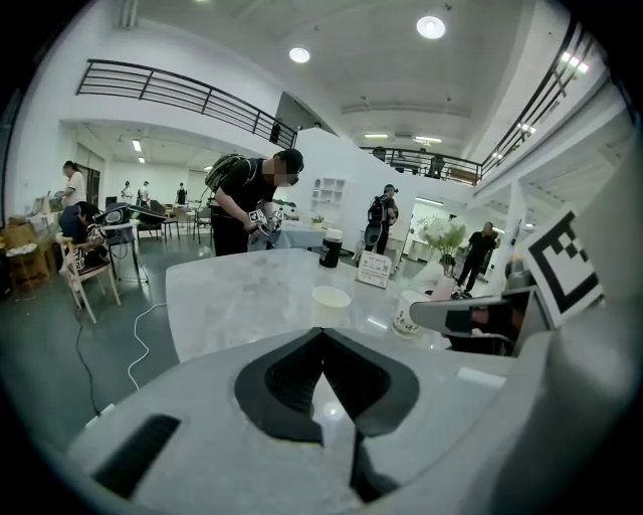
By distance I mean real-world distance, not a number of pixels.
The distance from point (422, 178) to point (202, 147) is 609 centimeters.
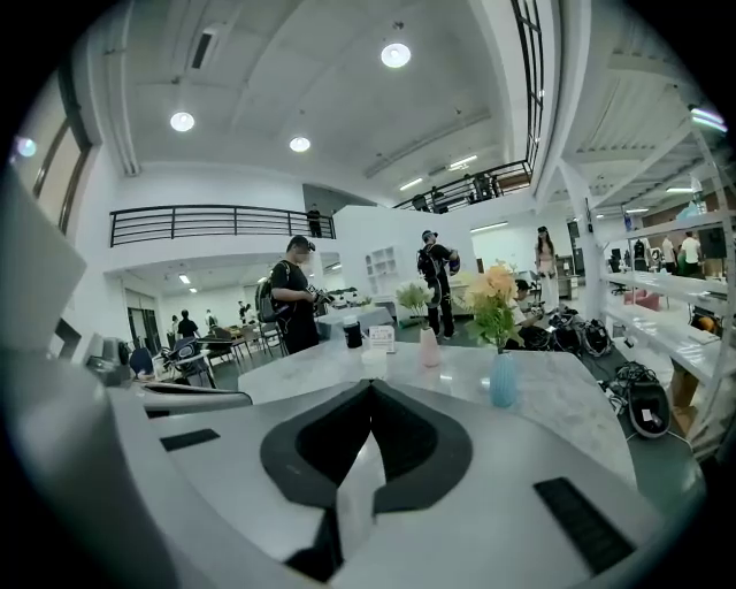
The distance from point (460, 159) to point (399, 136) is 217 centimeters.
